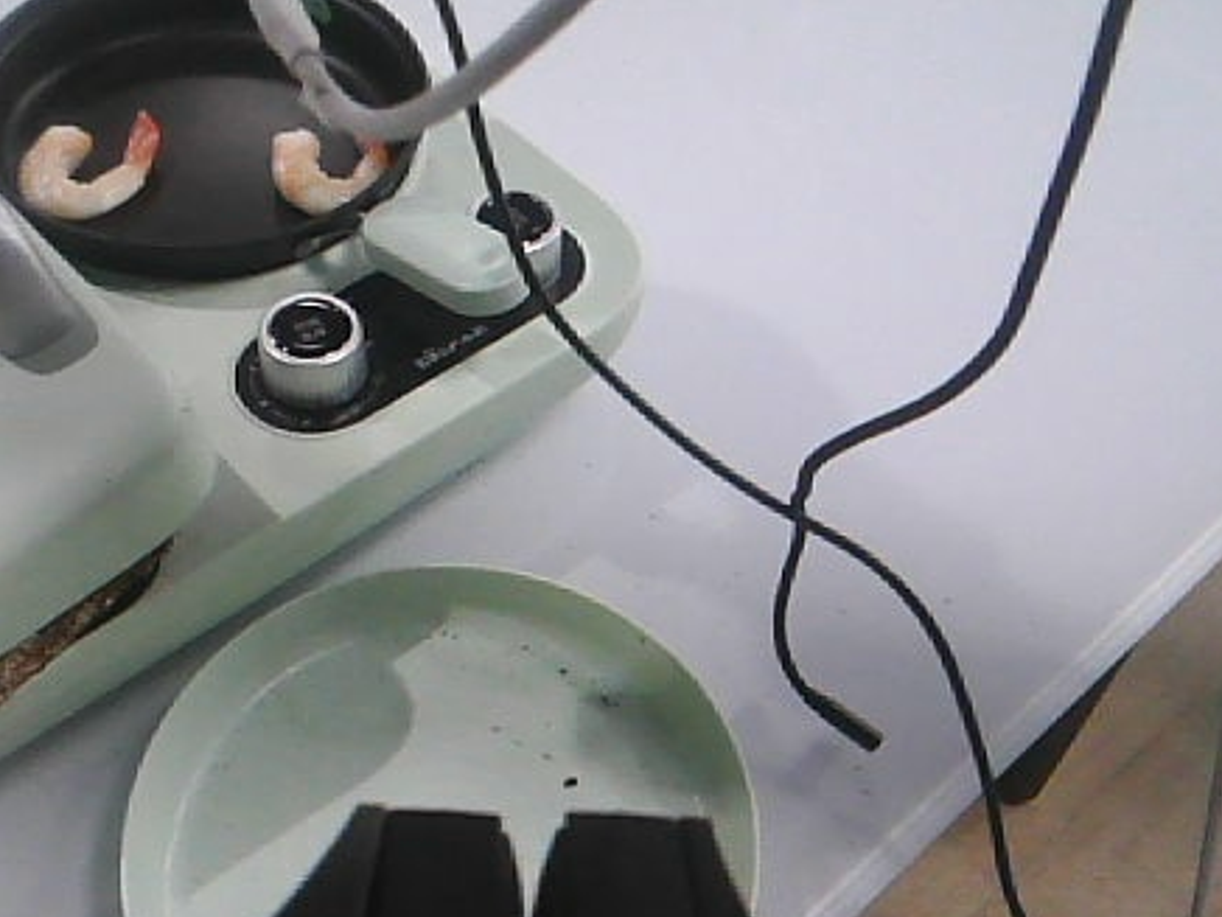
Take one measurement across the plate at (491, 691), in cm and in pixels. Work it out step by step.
Physical size ≈ 18.0 cm
Edges: (126, 820), (716, 709)
Size in pixels = √((716 − 126)² + (820 − 709)²) = 600 px
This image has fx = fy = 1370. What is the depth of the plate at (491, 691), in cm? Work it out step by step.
Distance from the camera = focal length × physical size ÷ size in pixels = 1370 × 18.0 ÷ 600 = 41.1 cm
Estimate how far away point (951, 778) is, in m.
0.444
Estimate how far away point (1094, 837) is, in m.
1.338
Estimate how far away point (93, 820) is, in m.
0.418
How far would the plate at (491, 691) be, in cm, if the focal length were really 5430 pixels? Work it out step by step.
Distance from the camera = focal length × physical size ÷ size in pixels = 5430 × 18.0 ÷ 600 = 162.9 cm
